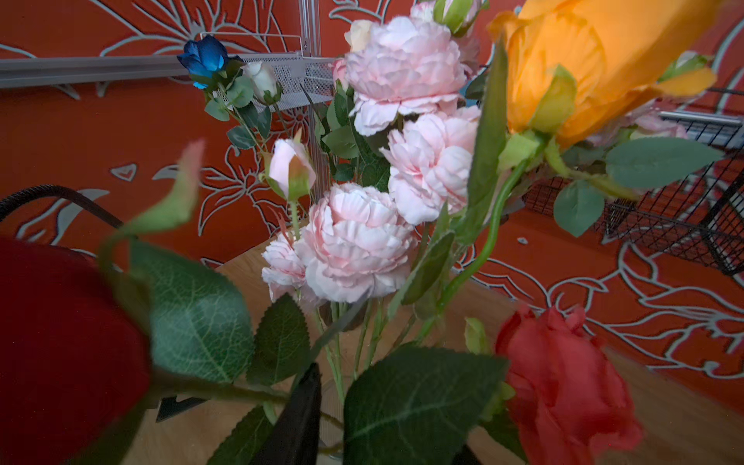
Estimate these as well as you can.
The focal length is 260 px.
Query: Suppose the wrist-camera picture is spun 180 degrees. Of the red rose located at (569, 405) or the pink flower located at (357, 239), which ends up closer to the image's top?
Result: The red rose
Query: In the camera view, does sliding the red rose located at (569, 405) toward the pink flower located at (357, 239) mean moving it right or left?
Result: Left
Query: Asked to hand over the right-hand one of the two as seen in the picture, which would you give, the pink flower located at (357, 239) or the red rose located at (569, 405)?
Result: The red rose
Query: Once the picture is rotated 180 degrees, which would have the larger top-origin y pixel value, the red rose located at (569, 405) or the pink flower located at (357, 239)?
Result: The pink flower
